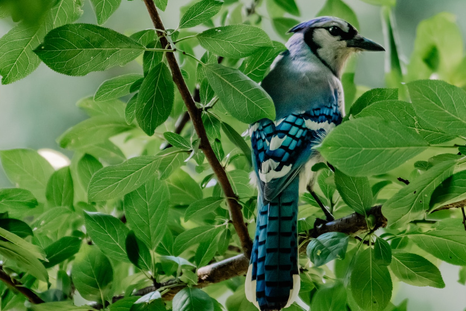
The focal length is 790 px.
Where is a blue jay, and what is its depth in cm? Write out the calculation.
Location: (292, 149)
Opposite edges: (260, 310), (325, 17)
Apparent size = sqrt((325 - 260)^2 + (310 - 17)^2) = 300 px
Real size: about 28.2 cm
Depth = focal length * real size / apparent size = 790 * 28.2 / 300 = 74.3 cm
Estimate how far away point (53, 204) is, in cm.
67.0
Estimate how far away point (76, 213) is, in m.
0.67
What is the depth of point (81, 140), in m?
0.72
